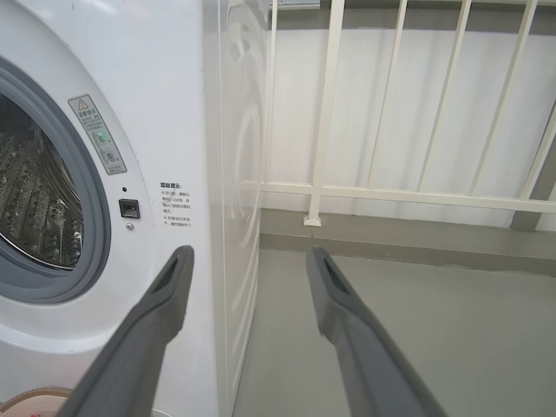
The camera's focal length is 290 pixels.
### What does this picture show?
A gripper's two dark fingers are held in front of a front-loading washing machine, with a pale railing and a white wall behind.

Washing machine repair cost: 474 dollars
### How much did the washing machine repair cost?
474 dollars

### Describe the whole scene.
A front-loading washing machine with its round opening uncovered stands on the left, and two gripper fingers reach in from the bottom of the view. To the right is a plain floor with a low ledge, where a metal railing stands in front of a wall. Part of a pinkish object shows in the bottom left corner.

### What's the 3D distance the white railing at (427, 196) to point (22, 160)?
1259 mm

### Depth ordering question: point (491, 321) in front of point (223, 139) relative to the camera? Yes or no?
no

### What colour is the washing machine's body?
White

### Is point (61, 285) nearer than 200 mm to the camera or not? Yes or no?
no

